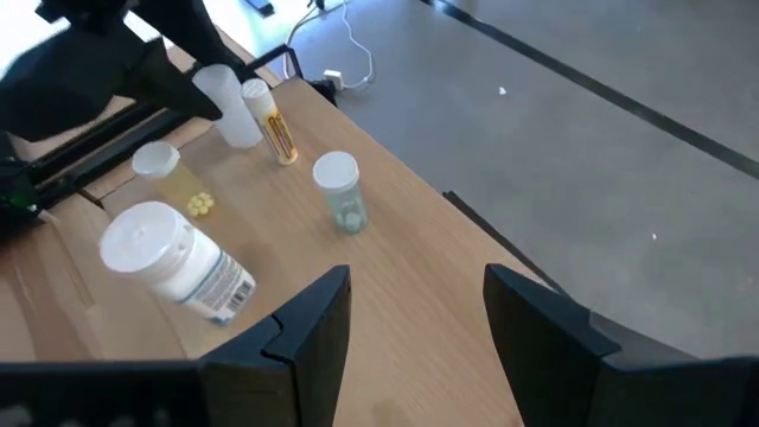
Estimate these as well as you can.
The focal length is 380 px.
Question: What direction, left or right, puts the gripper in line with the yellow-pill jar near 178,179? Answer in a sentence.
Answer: In this image, the yellow-pill jar near 178,179 sits on the gripper's left.

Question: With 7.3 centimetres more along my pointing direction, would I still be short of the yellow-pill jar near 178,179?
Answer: Yes

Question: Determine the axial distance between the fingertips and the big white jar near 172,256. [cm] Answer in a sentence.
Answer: In the pointing direction, the distance still to close between the jaws and the big white jar near 172,256 is 7.0 centimetres.

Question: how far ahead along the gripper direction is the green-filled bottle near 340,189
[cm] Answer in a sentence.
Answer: The approach-axis offset between the TCP and the green-filled bottle near 340,189 is 11.6 centimetres.

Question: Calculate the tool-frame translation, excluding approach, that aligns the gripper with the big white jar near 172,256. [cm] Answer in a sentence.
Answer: The sideways and vertical offset from the gripper's axis to the big white jar near 172,256 is 11.5 centimetres to the left and 2.9 centimetres down.

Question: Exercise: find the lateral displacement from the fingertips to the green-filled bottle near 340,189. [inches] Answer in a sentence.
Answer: The sideways correction needed to align the end effector with the green-filled bottle near 340,189 is 1.5 inches to the left.

